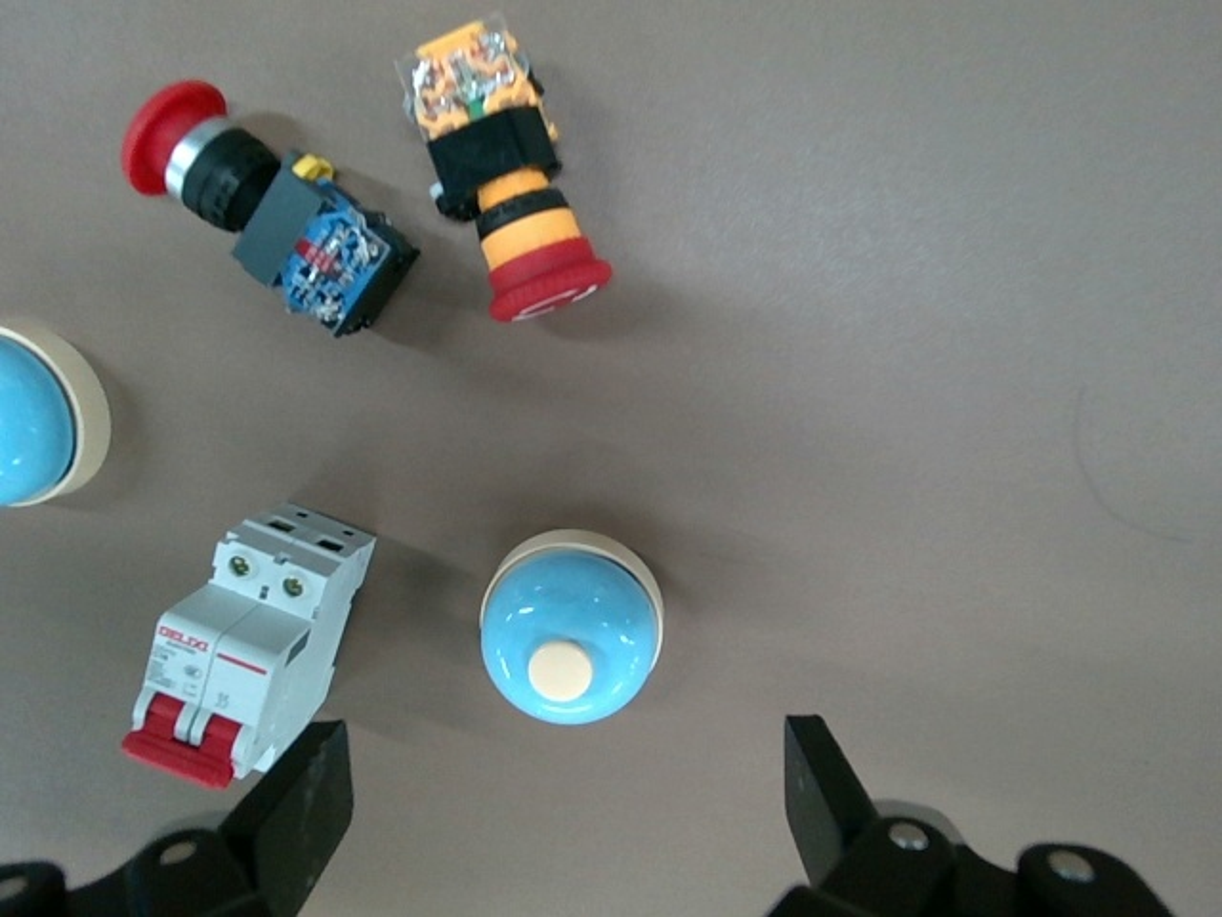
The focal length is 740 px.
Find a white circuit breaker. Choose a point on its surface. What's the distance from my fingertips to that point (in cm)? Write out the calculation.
Where the fingertips would meet: pixel (566, 730), depth ≈ 16.4 cm
White circuit breaker: pixel (239, 669), depth ≈ 20.8 cm
Forward = object depth - fingertip depth = 20.8 - 16.4 = 4.4 cm
Right of the fingertips ≈ -9.6 cm
Down from the fingertips ≈ -0.1 cm
Straight-line distance = √(forward² + right² + down²) = √(4.4² + (-9.6)² + (-0.1)²) = 10.6 cm
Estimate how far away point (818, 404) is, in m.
0.24
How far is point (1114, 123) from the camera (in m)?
0.21
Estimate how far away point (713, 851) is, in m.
0.29
